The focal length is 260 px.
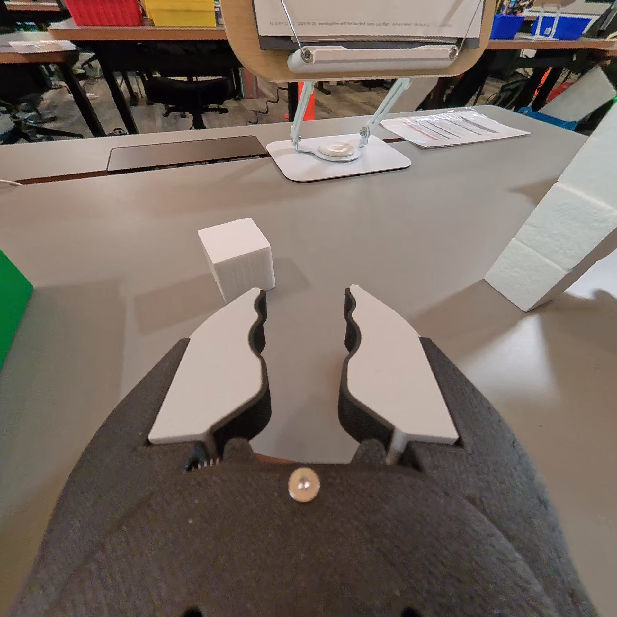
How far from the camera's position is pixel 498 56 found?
5.732ft

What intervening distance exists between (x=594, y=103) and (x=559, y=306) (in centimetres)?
328.3

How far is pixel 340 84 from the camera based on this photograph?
410.3 centimetres

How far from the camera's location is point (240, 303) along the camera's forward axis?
11.2 cm

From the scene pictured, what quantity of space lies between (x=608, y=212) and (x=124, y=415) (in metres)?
0.28

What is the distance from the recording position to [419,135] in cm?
54.3

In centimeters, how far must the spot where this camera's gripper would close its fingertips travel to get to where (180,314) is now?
13.9

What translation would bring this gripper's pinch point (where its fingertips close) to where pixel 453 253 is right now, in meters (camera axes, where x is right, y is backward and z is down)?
(0.166, -0.149, -0.053)

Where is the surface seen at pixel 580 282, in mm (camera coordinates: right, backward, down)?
(279, -266, -26)

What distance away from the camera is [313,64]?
0.923ft

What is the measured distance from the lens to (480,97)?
11.672 ft

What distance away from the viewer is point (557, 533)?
47 millimetres

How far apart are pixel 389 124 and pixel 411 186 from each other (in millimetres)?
298

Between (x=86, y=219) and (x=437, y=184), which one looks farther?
(x=437, y=184)

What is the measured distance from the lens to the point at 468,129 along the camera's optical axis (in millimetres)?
575

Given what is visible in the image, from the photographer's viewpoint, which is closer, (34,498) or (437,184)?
(34,498)

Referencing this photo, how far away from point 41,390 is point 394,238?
34.5 cm

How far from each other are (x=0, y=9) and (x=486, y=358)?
3080mm

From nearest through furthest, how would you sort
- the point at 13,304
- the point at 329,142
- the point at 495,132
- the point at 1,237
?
the point at 13,304, the point at 1,237, the point at 329,142, the point at 495,132

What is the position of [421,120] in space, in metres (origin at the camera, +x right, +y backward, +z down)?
(0.265, -0.607, -0.441)

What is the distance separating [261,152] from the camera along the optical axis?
463 millimetres

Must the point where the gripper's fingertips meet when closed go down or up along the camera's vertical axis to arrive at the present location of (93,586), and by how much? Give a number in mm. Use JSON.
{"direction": "down", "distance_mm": 52}

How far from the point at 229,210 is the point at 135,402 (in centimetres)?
31.2

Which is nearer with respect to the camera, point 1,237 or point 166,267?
point 166,267

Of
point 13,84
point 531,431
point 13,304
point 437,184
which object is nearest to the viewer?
point 531,431

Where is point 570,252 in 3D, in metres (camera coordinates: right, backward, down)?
(0.195, -0.193, -0.042)

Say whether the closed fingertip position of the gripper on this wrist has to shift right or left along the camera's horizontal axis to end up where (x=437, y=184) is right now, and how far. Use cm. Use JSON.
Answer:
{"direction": "right", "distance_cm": 20.1}
